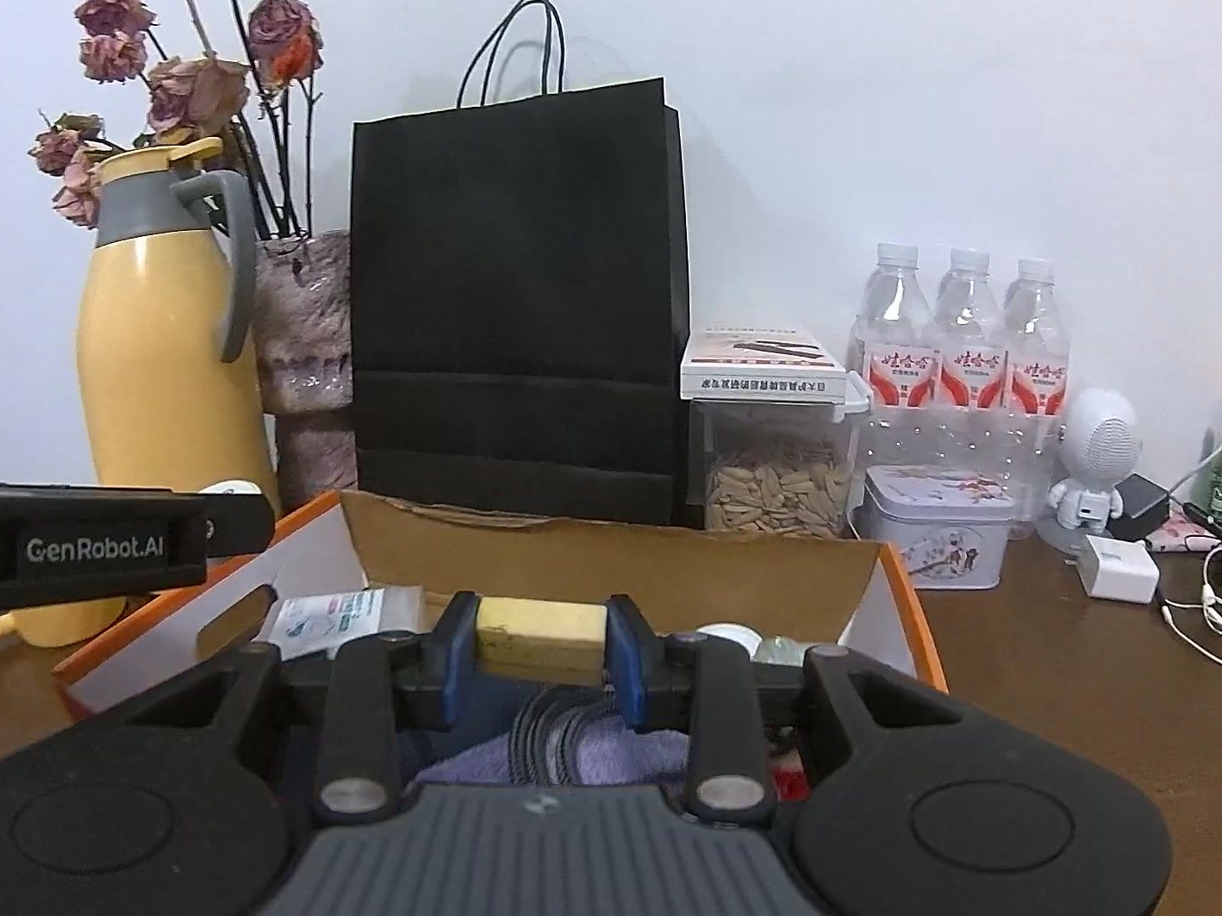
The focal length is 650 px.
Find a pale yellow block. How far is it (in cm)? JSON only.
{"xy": [554, 642], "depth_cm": 12.6}
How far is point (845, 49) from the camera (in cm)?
39.5
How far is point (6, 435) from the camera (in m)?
0.91
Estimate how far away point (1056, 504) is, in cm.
40.7
